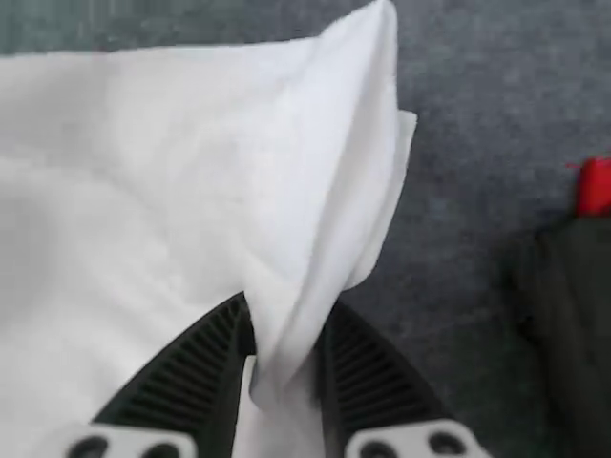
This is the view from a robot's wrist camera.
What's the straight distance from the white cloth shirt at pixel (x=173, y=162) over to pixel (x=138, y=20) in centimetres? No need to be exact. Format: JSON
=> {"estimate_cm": 9}
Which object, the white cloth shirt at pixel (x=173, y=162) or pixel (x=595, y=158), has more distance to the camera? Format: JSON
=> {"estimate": "pixel (x=595, y=158)"}
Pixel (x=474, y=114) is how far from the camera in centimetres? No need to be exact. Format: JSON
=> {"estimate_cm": 21}
